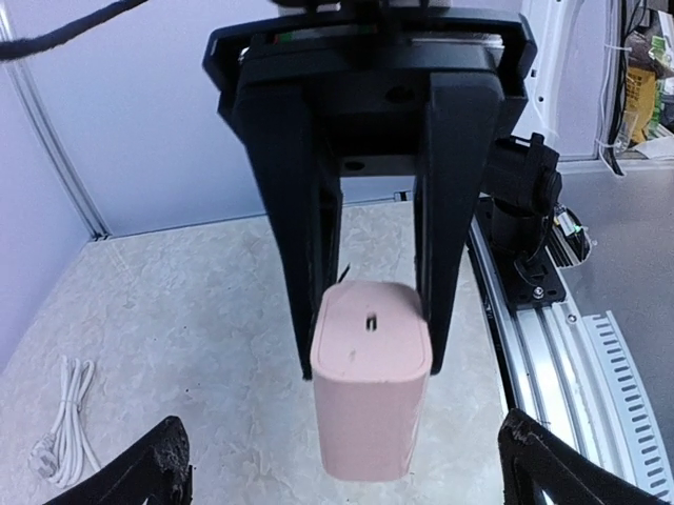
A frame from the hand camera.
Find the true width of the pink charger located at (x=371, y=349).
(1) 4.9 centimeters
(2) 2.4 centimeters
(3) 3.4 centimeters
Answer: (2) 2.4 centimeters
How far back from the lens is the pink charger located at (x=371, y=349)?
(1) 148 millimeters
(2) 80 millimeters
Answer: (2) 80 millimeters
